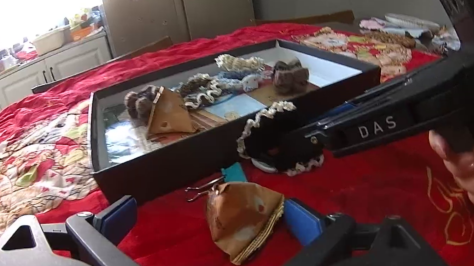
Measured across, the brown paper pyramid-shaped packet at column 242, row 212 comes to 4.2 cm.
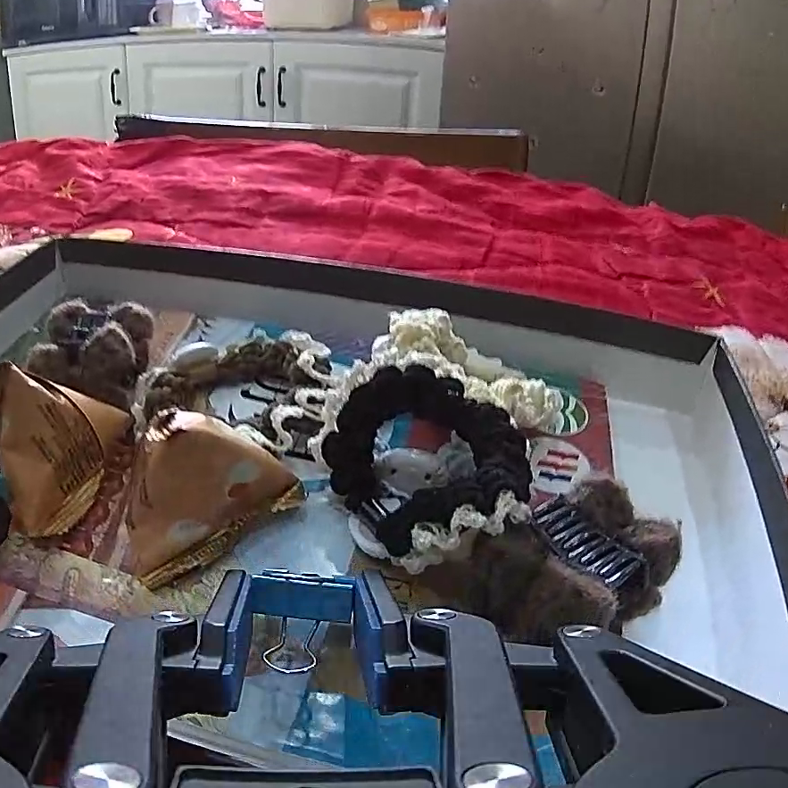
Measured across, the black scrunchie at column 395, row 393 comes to 5.8 cm.
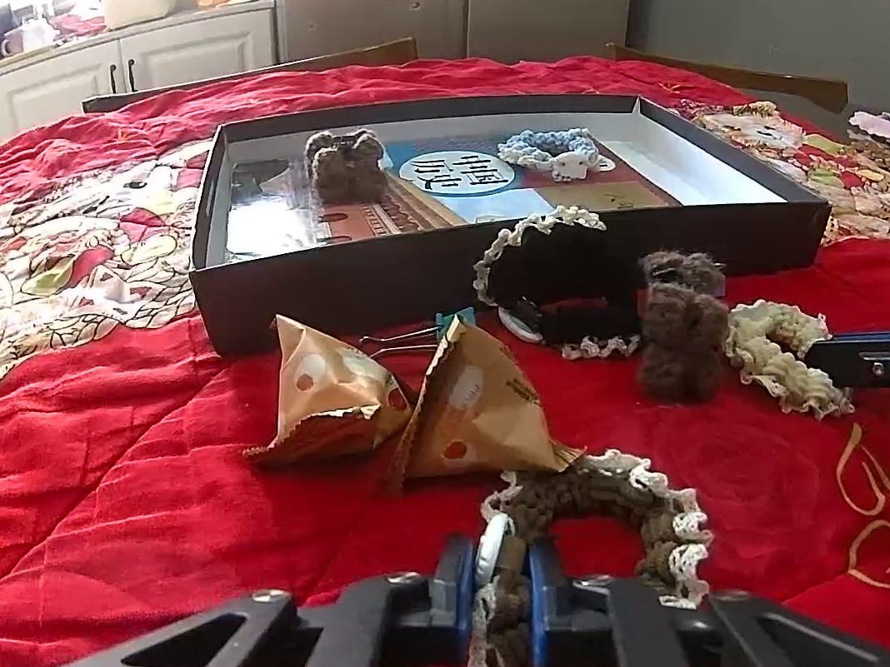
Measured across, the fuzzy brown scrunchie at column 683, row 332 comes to 3.0 cm.
